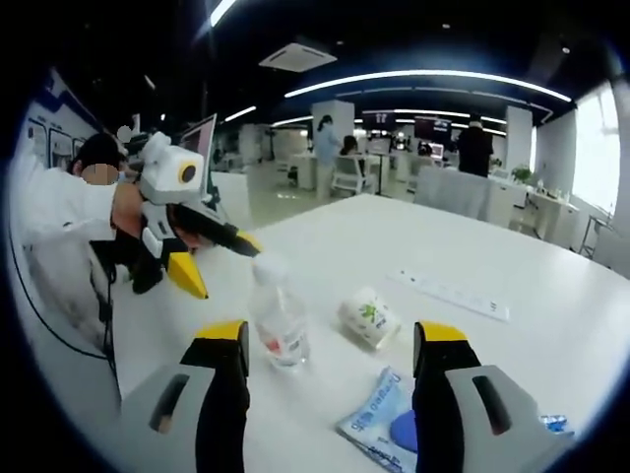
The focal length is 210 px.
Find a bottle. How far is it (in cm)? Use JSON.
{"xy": [277, 310], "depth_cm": 18.6}
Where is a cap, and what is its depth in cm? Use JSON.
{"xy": [270, 266], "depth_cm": 17.7}
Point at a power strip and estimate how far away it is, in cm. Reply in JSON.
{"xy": [418, 281], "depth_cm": 41.5}
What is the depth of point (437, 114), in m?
3.934
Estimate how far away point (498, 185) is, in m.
2.060
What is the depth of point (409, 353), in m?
0.254
